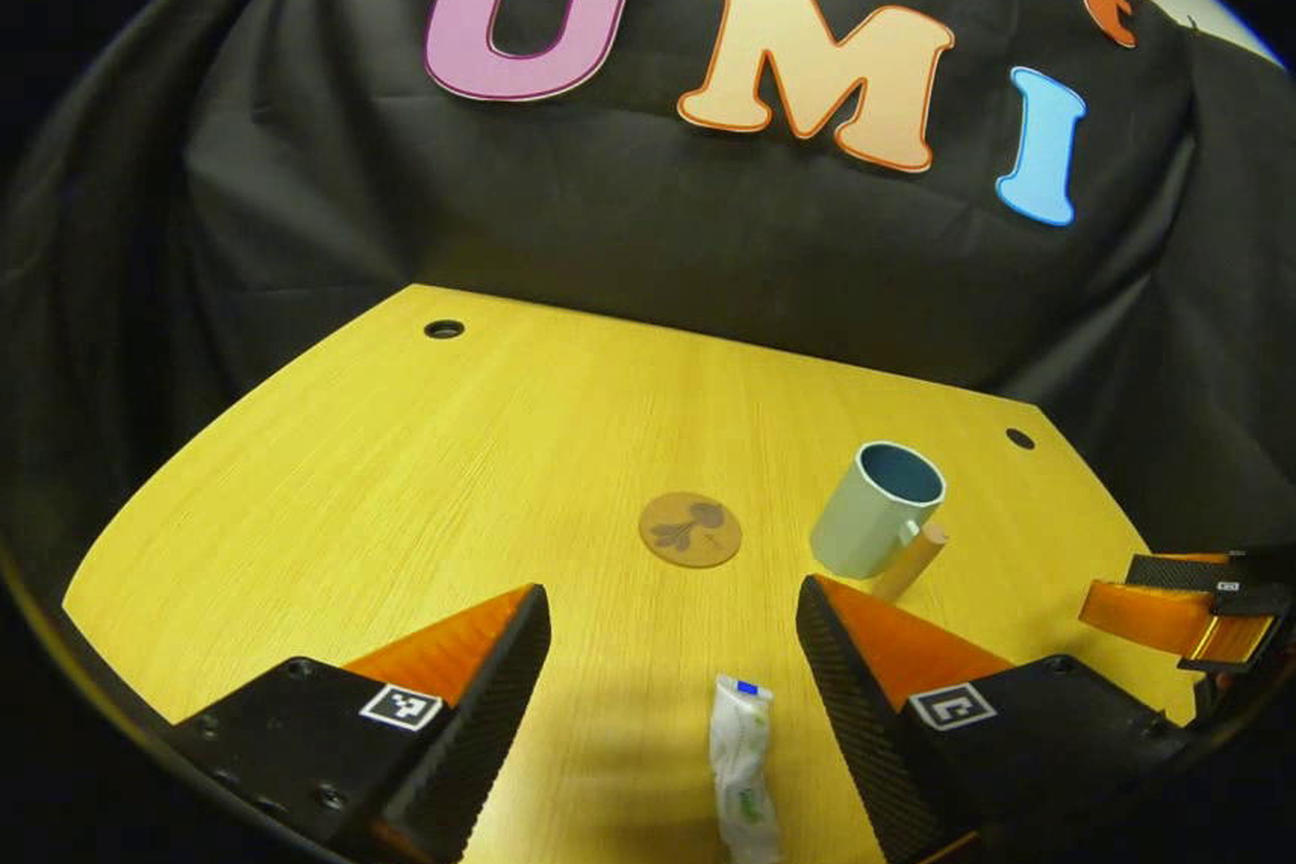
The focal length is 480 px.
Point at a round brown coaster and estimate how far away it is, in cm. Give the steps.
Position in the image: (688, 527)
Endpoints: (639, 529), (739, 529)
Size in pixels = 739 - 639 = 100 px
True size ≈ 7.8 cm
Distance from the camera = focal length * true size / size in pixels = 480 * 7.8 / 100 = 37.4 cm
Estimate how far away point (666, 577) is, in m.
0.32
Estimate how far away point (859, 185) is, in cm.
54.6
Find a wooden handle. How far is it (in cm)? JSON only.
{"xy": [930, 539], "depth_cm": 25.5}
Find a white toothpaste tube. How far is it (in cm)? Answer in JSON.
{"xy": [742, 705], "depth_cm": 21.5}
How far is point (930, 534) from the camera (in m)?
0.26
